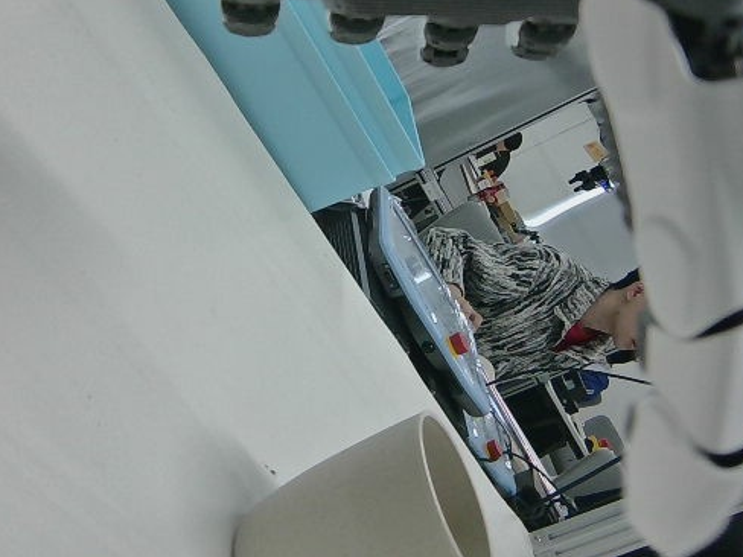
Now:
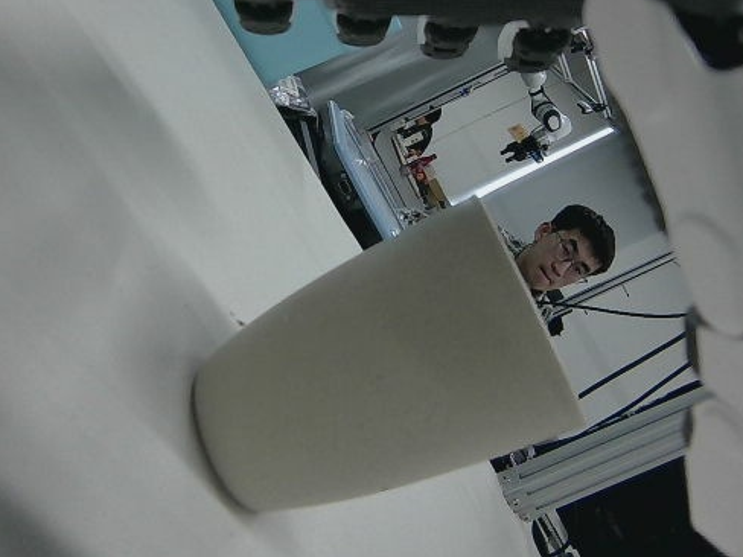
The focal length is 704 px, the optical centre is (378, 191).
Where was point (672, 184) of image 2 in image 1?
on the gripper
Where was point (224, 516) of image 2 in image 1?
out of view
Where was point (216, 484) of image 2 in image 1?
out of view
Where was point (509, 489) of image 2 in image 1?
[539, 548]
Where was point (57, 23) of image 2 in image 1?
[145, 276]
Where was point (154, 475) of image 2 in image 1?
out of view
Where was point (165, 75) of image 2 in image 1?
[223, 267]
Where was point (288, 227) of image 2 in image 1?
[323, 358]
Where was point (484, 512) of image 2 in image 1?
out of view
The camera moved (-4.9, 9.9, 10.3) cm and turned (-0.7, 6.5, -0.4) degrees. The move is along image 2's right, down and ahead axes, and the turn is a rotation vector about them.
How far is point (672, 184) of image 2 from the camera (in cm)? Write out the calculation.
In image 1: it moves with the camera, so can't triangulate
Depth by eye ≈ 8.1 cm
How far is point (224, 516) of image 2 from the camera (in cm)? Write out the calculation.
In image 1: out of view, so can't triangulate
Depth by eye ≈ 20.7 cm
